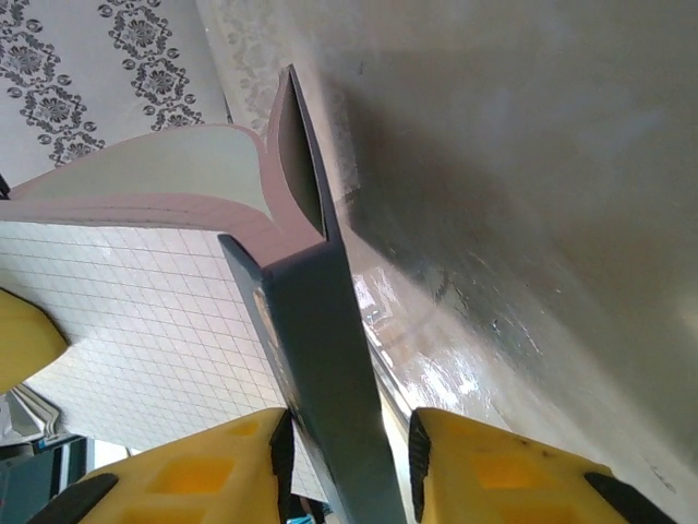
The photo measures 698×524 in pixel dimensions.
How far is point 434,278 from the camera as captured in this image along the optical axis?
15.3 centimetres

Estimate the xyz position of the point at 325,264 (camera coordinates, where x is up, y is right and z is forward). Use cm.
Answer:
(0.0, -0.4, 6.7)

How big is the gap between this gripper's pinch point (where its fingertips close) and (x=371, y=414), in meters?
0.008

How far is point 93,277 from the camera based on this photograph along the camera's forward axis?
9.6 cm

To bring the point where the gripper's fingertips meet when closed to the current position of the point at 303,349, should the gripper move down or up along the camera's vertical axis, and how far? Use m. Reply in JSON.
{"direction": "up", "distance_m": 0.022}

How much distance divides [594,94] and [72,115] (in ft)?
2.08

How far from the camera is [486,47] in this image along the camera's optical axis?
86 millimetres

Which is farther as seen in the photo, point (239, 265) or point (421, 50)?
point (421, 50)

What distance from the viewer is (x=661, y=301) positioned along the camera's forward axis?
0.231ft

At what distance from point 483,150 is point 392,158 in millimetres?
52

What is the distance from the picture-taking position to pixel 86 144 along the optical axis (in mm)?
565

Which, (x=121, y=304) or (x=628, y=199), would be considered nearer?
(x=628, y=199)

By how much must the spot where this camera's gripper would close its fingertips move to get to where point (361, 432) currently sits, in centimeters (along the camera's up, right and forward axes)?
(0.1, 0.2, -0.5)

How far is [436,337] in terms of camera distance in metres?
0.17

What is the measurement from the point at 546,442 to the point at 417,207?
0.266 ft

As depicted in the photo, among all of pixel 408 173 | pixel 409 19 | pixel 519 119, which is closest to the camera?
pixel 519 119

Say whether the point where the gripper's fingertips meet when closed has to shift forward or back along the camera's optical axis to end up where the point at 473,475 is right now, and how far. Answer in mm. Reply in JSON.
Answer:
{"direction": "back", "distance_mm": 29}

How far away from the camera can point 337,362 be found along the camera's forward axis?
0.08m

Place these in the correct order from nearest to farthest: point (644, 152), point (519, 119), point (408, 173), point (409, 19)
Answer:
point (644, 152) < point (519, 119) < point (409, 19) < point (408, 173)

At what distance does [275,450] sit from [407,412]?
0.20 metres

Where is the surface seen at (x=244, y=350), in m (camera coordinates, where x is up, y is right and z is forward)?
(-0.019, -0.023, 0.095)

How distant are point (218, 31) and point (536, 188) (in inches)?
16.29

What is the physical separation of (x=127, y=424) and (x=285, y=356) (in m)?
0.10

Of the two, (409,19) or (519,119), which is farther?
(409,19)

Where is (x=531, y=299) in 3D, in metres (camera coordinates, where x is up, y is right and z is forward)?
(-0.008, 0.044, 0.104)

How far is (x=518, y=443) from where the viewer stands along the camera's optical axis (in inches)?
2.85

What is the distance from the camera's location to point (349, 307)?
73mm
